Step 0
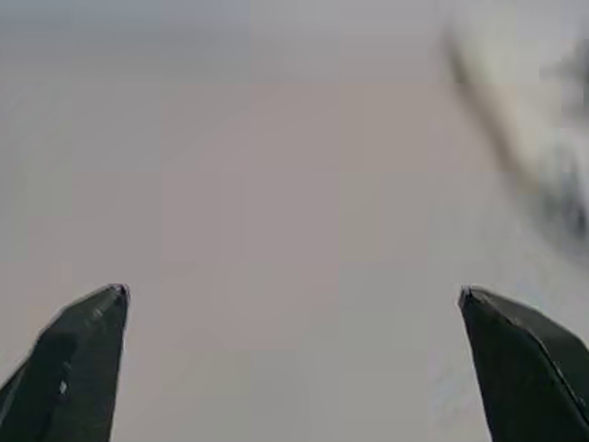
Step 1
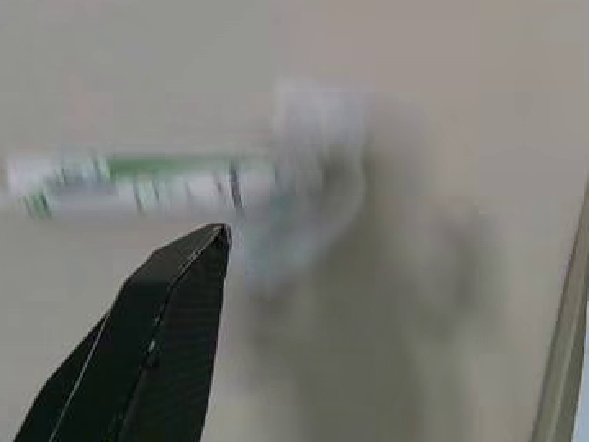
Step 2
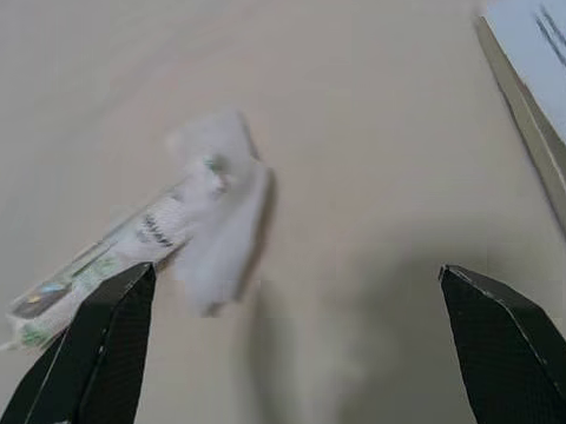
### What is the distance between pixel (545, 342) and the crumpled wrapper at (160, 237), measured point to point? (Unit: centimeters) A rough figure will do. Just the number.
13

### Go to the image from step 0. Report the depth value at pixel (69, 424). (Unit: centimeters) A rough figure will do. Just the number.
7

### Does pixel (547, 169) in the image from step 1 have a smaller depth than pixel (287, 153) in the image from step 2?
no

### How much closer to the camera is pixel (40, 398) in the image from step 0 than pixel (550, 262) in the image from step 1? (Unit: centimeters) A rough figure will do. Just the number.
19

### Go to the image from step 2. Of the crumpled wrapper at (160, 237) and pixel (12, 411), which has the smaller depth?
pixel (12, 411)

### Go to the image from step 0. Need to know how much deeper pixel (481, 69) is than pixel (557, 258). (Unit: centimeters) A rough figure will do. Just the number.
23

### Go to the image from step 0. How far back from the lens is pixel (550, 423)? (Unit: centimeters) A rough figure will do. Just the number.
8

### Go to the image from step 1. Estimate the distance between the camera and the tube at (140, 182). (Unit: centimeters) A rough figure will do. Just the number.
28

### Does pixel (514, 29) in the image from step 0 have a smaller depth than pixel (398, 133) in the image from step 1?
no

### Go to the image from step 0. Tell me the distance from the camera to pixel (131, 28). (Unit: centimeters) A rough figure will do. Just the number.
84

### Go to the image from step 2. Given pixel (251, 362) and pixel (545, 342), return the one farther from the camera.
pixel (251, 362)

